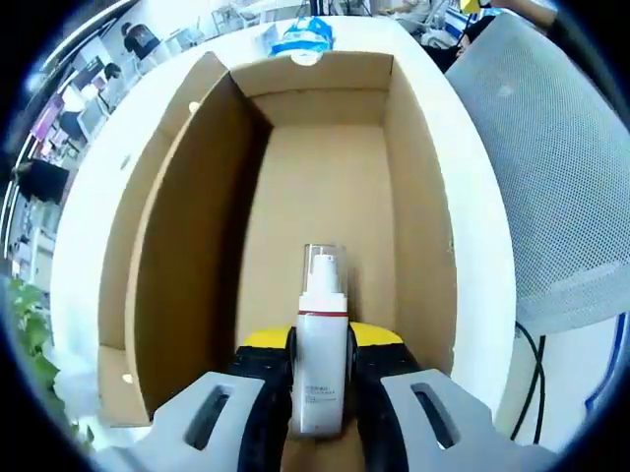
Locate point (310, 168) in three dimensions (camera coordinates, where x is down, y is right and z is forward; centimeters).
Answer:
(-6.2, -1.2, 19.2)

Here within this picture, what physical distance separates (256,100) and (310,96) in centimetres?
5.5

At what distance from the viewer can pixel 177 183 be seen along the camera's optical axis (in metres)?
0.110

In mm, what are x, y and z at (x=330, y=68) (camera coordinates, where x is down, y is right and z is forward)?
(-143, 6, 138)

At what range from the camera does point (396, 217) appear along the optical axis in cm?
16.4

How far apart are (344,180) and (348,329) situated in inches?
5.15

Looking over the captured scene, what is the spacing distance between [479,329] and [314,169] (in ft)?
0.721

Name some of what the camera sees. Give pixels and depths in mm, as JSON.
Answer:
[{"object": "white red-banded pump bottle", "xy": [321, 349], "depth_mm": 93}, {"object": "open brown cardboard shoe box", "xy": [423, 226], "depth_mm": 104}]

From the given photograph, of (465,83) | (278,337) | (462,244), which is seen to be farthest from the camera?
(465,83)

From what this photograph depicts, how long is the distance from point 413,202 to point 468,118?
0.233 meters

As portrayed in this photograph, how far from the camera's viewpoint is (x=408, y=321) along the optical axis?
0.118m

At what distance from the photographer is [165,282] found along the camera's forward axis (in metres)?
0.100

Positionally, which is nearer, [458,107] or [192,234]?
[192,234]

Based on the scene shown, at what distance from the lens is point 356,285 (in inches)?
6.19

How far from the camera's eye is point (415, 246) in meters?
0.117

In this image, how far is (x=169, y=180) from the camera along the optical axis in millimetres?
103

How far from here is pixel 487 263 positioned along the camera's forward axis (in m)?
0.152

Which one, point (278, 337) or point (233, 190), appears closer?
point (278, 337)
